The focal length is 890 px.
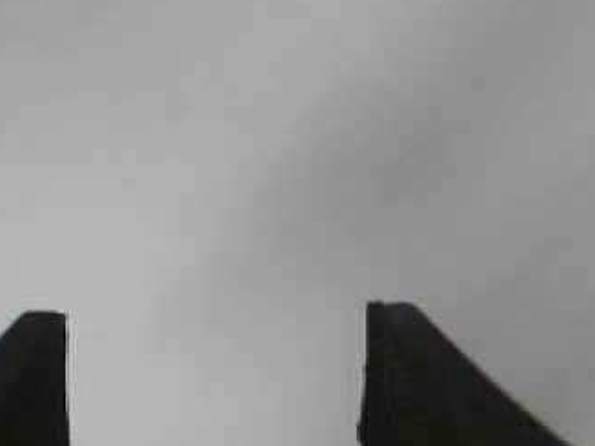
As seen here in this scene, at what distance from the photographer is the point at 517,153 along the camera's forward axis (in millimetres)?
410

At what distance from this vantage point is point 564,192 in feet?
1.348

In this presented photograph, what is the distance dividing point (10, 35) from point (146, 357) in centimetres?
15.8

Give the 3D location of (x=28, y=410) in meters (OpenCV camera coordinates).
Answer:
(-0.029, 0.020, 0.096)

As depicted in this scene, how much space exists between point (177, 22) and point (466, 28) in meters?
0.132

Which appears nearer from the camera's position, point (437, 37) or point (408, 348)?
point (408, 348)

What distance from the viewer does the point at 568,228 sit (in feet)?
1.345

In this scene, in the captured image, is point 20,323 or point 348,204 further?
point 348,204

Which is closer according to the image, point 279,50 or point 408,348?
point 408,348

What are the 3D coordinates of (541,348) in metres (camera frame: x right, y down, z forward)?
(0.106, 0.055, 0.405)

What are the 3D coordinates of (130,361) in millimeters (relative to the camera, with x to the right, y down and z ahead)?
(-74, 61, 391)

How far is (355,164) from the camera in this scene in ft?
1.326

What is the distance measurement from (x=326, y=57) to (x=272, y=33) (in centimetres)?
2.7

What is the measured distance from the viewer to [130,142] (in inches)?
15.62

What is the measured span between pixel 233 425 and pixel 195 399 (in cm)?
2.0

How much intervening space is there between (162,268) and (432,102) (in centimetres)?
14.3

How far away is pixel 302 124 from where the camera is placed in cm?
40.3

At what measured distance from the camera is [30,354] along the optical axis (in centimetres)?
10.0

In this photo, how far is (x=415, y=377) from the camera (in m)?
0.099

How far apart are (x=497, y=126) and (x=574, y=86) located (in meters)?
0.039

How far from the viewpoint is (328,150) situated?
40.4 centimetres
